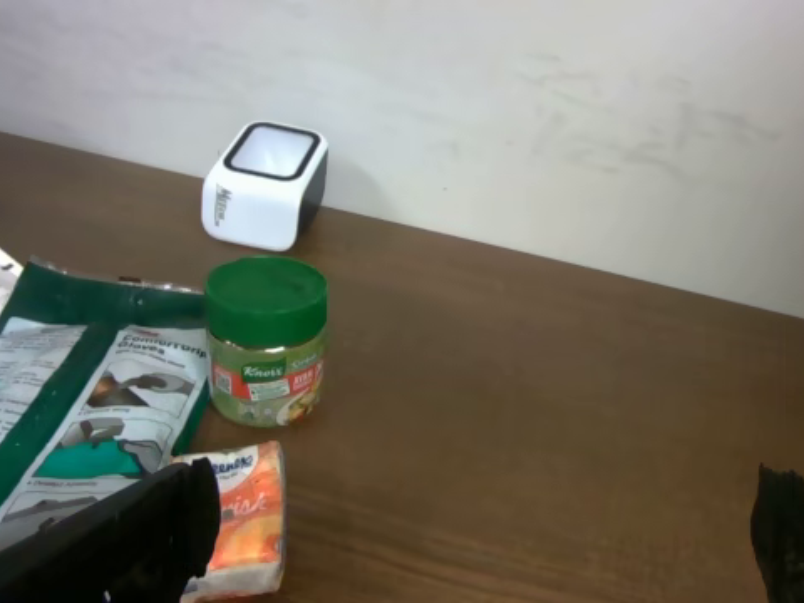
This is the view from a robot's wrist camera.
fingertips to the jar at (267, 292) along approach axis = 20.3 cm
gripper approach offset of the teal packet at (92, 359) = 20.4 cm
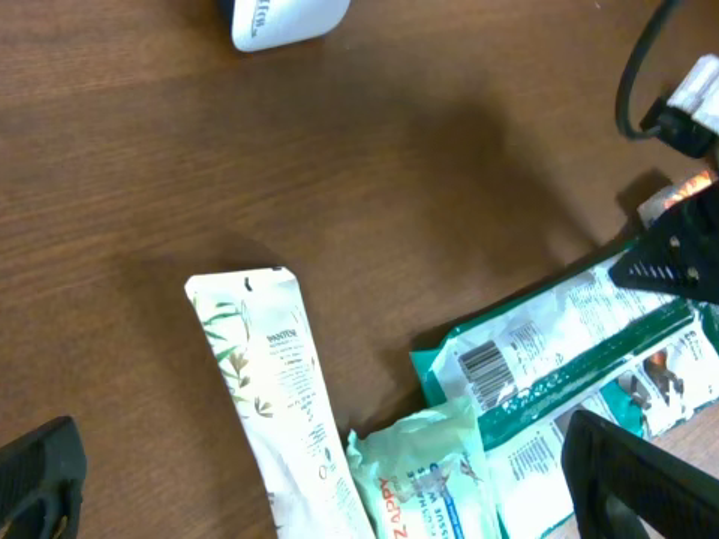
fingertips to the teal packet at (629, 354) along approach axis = 20.8 cm
